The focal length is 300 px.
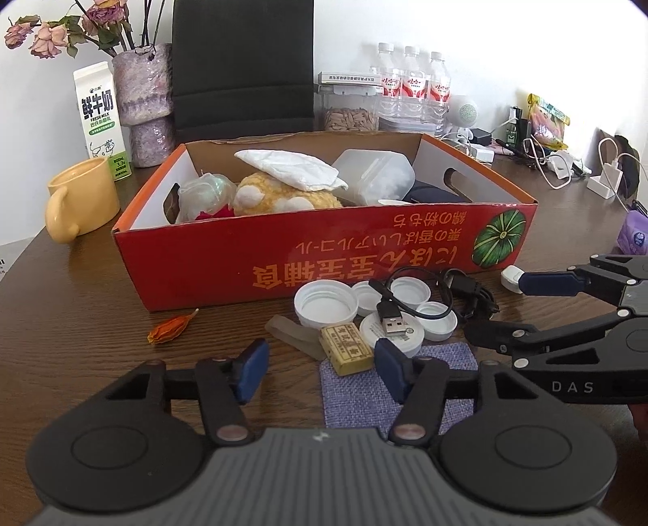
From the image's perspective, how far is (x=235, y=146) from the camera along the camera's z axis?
13.54 inches

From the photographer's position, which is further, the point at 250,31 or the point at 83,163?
the point at 250,31

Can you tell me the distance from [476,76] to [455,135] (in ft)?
0.609

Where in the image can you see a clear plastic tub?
(373, 175)

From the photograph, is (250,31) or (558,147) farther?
(558,147)

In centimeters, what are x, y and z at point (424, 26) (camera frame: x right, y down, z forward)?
(23.0, -54.5, 48.5)

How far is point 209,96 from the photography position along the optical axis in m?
0.440

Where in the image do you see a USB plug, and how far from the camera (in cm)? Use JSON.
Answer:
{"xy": [391, 321], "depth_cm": 17.8}

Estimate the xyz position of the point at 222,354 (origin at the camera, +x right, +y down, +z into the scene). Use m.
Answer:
(-0.061, 0.052, 0.175)

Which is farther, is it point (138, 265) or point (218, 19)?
point (218, 19)

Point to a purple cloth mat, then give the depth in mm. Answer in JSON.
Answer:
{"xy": [364, 397], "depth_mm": 152}

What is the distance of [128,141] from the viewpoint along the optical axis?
0.476m

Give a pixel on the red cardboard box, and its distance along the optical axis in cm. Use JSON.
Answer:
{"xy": [324, 259], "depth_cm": 19.7}

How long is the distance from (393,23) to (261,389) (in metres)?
0.706

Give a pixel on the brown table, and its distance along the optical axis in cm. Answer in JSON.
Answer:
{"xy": [81, 316], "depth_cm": 19.1}

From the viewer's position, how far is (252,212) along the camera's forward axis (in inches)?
9.63

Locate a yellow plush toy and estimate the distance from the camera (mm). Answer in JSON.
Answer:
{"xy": [280, 196], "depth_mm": 239}

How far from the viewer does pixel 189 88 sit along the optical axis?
1.391ft

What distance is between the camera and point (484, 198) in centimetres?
27.6

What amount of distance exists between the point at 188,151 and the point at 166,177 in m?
0.103

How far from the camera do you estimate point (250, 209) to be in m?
0.244

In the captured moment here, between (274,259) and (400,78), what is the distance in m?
0.558

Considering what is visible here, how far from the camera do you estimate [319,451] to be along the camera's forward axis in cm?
5.3
